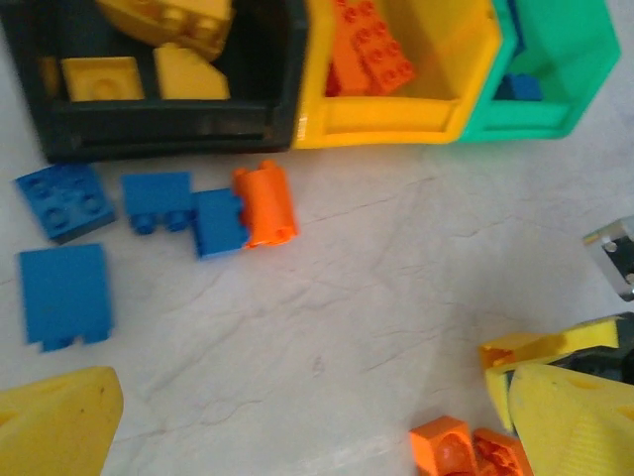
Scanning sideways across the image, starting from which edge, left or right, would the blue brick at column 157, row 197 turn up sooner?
Left.
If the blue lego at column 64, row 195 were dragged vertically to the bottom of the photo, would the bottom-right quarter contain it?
No.
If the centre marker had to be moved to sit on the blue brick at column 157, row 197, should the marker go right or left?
Left.
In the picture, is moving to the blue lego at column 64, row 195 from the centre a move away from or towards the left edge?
Towards.
